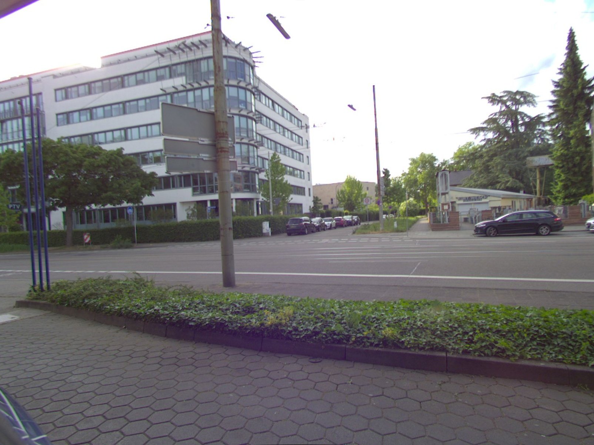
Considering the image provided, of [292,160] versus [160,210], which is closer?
[160,210]

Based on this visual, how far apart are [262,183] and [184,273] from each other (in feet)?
131

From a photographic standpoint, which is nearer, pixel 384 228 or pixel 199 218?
pixel 384 228

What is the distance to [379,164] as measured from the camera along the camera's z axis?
99.8 ft

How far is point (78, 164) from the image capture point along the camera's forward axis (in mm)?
30064

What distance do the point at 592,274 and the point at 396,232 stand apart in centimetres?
2064

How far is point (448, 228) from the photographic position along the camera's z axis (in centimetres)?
2813

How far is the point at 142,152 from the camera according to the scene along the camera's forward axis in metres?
44.3

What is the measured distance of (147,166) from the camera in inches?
1733

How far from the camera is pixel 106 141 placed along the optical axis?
151 ft

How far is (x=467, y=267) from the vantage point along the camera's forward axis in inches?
432

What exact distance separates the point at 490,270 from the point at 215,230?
83.2ft

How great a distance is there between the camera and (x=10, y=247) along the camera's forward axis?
34642 millimetres

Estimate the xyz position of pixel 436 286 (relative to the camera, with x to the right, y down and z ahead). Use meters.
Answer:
(3.08, 1.38, 8.15)

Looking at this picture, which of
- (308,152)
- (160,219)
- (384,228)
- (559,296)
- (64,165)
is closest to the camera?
(559,296)

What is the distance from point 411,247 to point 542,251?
5.55 meters

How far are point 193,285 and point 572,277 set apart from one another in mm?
9596

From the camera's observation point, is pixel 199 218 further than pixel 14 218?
No

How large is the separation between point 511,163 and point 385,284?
7044 cm

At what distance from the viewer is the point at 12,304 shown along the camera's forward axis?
8.72 m

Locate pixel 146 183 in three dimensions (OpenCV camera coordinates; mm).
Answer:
(-13401, -3410, 33166)

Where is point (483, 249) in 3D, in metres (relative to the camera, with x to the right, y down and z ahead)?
(7.71, 1.08, 15.17)

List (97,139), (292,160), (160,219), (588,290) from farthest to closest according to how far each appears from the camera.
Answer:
(292,160), (97,139), (160,219), (588,290)
